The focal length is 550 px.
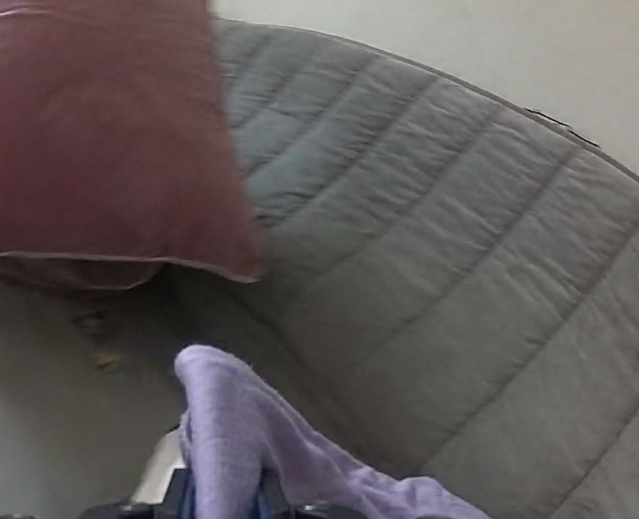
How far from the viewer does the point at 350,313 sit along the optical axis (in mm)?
703

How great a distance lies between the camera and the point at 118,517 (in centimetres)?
8.6

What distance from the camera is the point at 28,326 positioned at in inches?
24.06

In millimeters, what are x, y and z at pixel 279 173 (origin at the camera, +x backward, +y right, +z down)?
(-941, -65, -149)

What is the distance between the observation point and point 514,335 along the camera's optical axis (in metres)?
0.632

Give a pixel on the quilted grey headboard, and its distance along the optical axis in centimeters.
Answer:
[505,247], 70.4 centimeters

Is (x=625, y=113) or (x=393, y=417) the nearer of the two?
(x=393, y=417)

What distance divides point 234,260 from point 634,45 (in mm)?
773

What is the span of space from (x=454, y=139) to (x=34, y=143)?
595mm

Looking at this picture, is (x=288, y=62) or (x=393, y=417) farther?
(x=288, y=62)

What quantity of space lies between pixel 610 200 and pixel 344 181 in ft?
1.344

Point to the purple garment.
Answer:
(228,482)

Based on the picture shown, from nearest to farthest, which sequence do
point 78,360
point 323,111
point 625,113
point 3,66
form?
point 3,66 < point 78,360 < point 625,113 < point 323,111

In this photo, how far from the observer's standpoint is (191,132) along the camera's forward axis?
1.970 ft

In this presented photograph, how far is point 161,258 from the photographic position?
1.935 ft

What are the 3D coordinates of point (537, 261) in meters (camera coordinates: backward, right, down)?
(-0.676, 0.285, -0.006)

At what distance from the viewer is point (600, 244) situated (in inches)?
25.70

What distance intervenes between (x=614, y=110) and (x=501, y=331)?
0.444 meters

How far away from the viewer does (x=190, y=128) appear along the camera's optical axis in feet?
1.971
